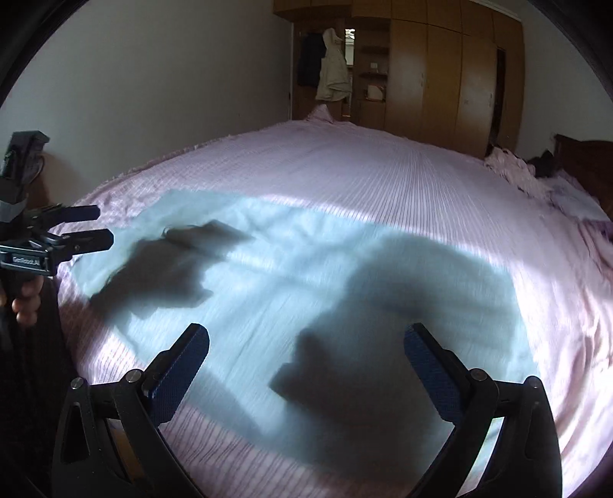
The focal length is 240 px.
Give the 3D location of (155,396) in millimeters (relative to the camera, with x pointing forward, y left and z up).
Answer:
(54, 49, -45)

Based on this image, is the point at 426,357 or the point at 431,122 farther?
the point at 431,122

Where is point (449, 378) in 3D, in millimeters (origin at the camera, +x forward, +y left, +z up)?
(63, -50, -42)

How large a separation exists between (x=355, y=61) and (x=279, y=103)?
4.521 feet

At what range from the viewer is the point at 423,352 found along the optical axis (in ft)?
0.280

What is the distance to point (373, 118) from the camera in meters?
2.741

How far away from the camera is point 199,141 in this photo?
208.0 cm

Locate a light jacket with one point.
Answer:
[332,72]

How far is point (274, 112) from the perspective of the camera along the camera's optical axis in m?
3.027

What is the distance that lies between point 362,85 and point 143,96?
284.5 centimetres

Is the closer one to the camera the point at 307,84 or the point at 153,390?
the point at 153,390

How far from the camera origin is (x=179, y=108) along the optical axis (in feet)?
5.475

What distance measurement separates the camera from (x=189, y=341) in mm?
85

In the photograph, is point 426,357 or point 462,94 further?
point 462,94

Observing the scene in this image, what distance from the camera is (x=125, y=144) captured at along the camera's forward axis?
1324 mm

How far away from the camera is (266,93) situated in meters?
2.720

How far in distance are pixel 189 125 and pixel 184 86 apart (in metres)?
0.439

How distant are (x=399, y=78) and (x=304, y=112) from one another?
5.675 feet
